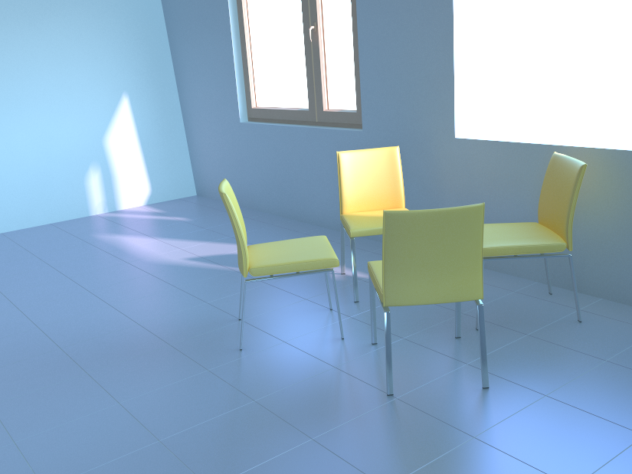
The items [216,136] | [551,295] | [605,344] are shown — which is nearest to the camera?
[605,344]

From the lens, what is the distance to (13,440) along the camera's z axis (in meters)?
2.36

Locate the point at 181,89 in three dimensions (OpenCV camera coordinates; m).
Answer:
(-1.22, -1.34, 6.14)

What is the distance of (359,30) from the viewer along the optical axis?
4.16m

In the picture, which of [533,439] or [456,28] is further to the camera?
[456,28]

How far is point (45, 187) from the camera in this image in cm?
557

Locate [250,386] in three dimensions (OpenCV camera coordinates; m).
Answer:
(-0.26, 0.58, 2.64)

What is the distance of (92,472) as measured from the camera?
215cm

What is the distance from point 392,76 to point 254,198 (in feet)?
6.27

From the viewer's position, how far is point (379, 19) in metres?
4.00

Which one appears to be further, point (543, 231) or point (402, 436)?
point (543, 231)

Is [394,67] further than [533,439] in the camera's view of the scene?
Yes

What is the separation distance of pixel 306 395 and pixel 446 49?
209 centimetres

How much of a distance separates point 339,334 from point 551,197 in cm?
114

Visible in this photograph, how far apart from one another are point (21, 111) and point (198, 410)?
12.7 feet

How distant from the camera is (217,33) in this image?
5451 mm

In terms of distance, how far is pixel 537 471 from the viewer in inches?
79.2

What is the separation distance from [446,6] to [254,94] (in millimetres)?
2137

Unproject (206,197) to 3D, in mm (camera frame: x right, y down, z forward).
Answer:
(-1005, -358, 6206)

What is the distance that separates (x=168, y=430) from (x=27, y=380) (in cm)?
83

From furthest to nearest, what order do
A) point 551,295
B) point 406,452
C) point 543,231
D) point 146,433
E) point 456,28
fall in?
point 456,28 → point 551,295 → point 543,231 → point 146,433 → point 406,452

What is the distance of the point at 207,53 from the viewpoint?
5.64 m

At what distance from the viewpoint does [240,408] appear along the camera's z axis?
2.47 metres
